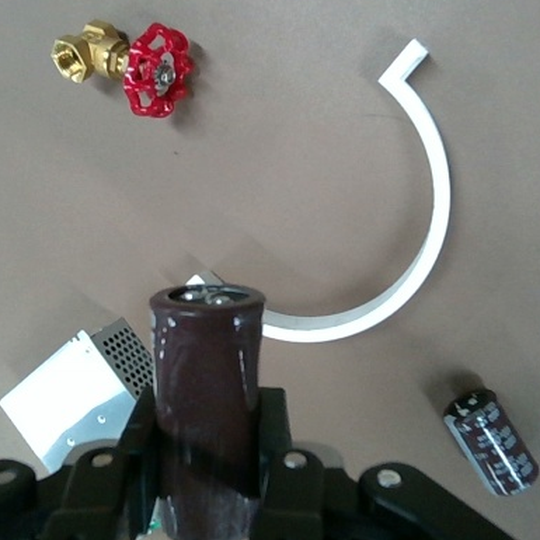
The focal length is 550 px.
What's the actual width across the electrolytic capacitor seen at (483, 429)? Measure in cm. 2.8
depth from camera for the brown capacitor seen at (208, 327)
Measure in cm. 12.7
